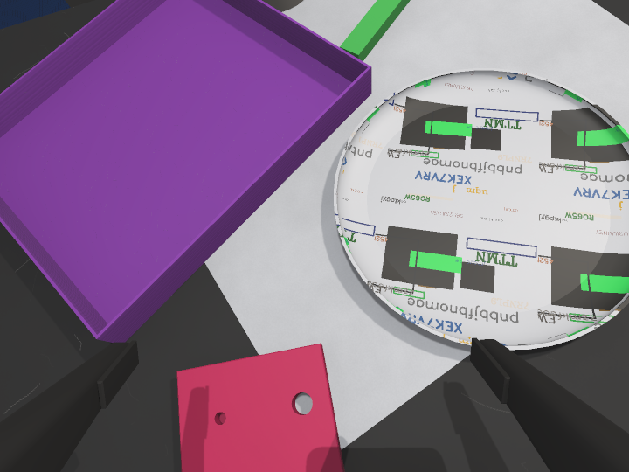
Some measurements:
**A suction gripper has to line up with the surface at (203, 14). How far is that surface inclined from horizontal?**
~0 deg.

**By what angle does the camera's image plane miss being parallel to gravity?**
~68 deg.

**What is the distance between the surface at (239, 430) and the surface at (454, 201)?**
~6 inches.

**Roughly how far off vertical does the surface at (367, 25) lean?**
~90 deg.

